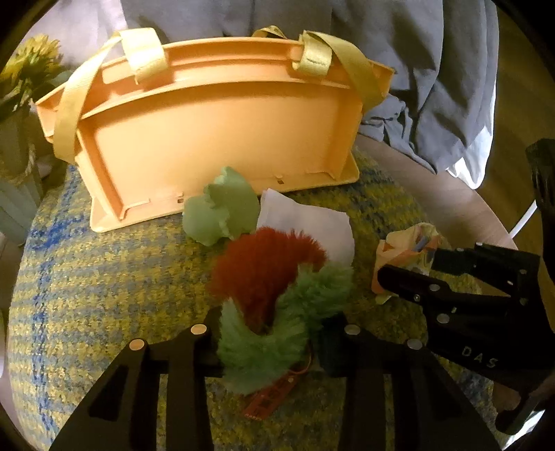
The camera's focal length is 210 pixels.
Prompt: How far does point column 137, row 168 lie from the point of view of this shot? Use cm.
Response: roughly 13.6 cm

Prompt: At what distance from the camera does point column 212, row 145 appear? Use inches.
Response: roughly 5.9 in

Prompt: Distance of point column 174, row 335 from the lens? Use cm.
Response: roughly 11.5 cm

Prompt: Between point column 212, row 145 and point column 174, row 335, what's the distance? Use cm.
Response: roughly 13.8 cm

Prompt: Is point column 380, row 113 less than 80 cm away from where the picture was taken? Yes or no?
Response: yes

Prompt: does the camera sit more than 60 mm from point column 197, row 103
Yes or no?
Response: yes

